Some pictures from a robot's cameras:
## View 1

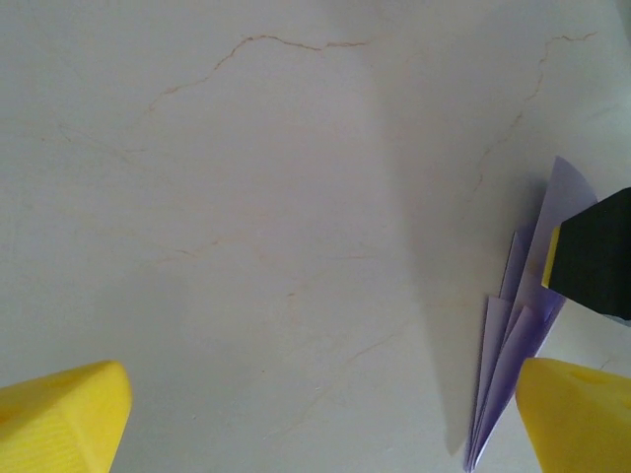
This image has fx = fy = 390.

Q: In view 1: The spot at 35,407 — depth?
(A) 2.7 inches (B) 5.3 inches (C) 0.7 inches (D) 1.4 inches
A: (A) 2.7 inches
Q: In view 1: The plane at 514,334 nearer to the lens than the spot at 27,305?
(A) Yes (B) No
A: (B) No
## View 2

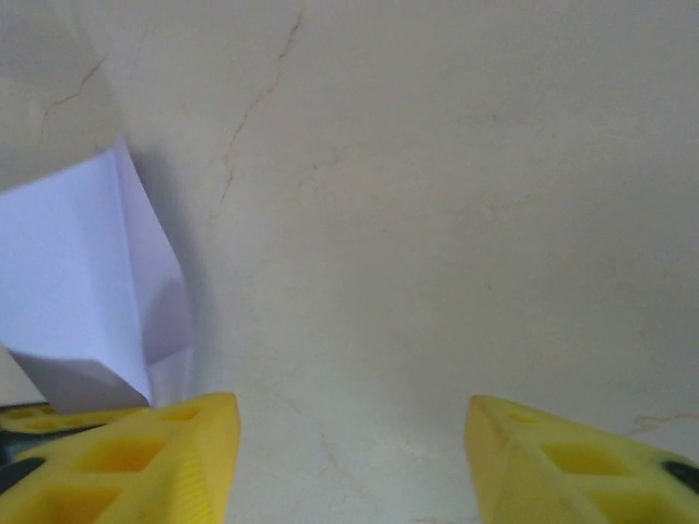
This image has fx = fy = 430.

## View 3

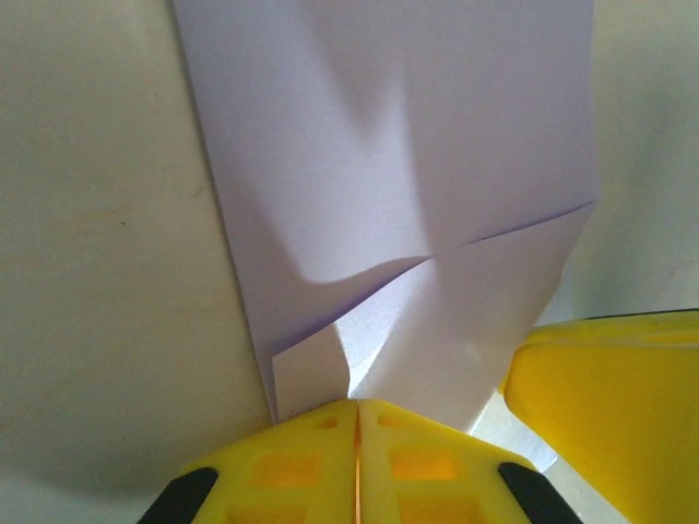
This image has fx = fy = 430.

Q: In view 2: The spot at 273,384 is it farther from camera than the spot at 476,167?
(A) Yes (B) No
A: (A) Yes
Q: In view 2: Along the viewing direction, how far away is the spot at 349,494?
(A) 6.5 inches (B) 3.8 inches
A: (A) 6.5 inches
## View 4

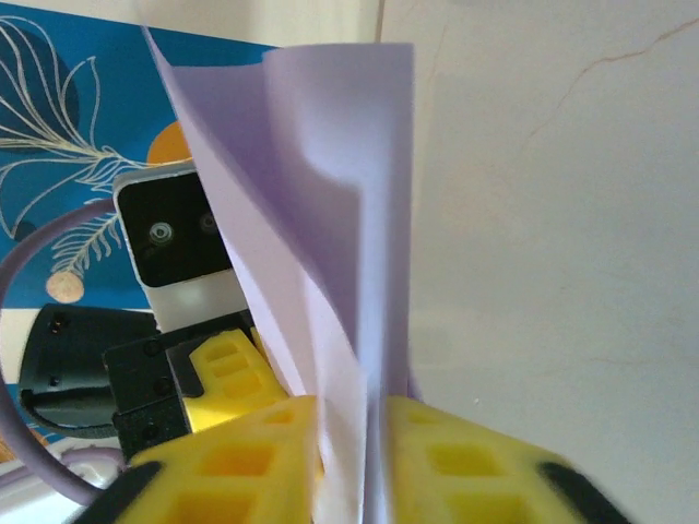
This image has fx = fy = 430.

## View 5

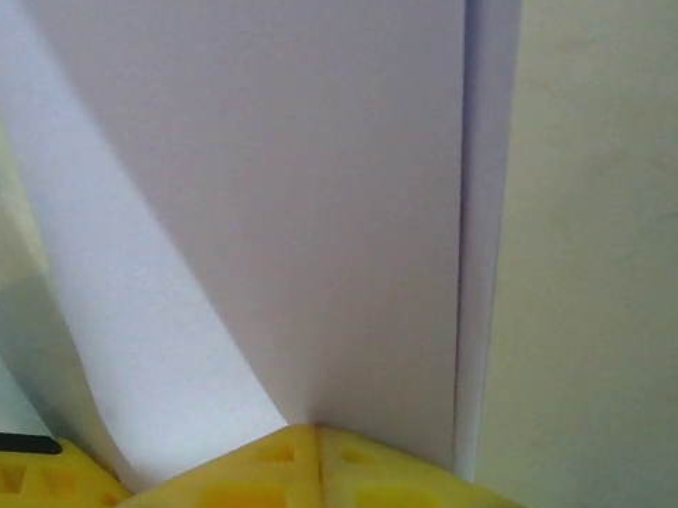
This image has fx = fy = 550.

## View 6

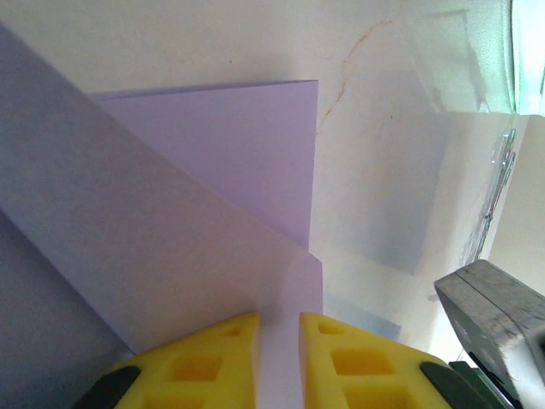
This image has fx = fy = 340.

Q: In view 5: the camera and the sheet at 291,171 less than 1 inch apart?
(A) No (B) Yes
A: (A) No
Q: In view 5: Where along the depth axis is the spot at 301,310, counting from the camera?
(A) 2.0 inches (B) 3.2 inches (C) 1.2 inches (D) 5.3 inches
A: (B) 3.2 inches
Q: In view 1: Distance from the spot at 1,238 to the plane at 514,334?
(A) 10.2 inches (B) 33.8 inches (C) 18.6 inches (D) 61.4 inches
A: (A) 10.2 inches
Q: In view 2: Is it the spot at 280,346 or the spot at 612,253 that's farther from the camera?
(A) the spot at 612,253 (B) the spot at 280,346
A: (B) the spot at 280,346
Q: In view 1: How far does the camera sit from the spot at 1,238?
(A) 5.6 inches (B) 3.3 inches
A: (A) 5.6 inches
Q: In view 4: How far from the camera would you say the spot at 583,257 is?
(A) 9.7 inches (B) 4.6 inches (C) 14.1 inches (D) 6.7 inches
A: (A) 9.7 inches
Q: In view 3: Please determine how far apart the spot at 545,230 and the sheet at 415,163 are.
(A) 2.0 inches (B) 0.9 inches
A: (A) 2.0 inches
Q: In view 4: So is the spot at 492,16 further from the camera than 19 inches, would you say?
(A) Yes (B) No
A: (B) No
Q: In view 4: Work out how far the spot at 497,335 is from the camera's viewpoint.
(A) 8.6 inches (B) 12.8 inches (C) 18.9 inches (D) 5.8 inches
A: (B) 12.8 inches
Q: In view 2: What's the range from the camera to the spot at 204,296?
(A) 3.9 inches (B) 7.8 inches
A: (B) 7.8 inches
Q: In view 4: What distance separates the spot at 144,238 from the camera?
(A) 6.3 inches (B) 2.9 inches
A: (A) 6.3 inches
